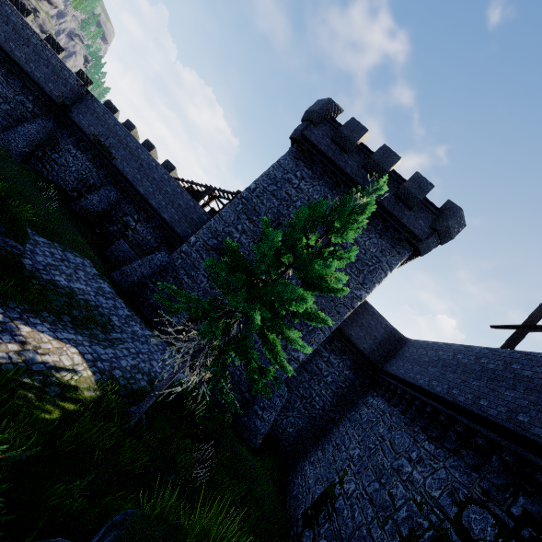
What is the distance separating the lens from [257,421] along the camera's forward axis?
15.3 m

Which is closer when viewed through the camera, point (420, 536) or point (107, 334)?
point (420, 536)

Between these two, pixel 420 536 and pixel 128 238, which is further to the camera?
pixel 128 238

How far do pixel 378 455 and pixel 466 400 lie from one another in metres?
4.39

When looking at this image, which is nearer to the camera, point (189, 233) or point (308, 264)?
point (308, 264)

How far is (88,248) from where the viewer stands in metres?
17.3

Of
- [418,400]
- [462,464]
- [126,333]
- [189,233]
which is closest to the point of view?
[462,464]

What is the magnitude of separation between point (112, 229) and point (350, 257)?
19866 mm

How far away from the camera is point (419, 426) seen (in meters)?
10.7

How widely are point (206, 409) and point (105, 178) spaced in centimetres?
1969

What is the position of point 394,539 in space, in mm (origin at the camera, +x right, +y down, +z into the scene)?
(3333, 7245, 7910)

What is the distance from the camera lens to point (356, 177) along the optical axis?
17460 mm

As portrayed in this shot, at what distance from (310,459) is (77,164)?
1052 inches

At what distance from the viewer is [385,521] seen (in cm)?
866

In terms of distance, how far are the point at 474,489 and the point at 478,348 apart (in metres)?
5.34

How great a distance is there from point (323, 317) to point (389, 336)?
1168 centimetres

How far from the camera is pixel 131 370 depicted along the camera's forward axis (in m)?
11.0

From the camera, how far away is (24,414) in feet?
20.6

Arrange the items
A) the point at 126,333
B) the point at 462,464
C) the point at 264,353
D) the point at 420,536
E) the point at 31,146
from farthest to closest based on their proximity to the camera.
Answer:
the point at 31,146 > the point at 264,353 > the point at 126,333 > the point at 462,464 > the point at 420,536

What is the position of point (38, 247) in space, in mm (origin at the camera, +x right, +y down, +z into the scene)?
(-9782, -1019, 12555)

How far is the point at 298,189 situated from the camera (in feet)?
59.3

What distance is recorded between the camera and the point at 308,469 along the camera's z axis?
50.9ft

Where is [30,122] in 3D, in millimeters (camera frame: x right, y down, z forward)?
(-18579, -11494, 23100)
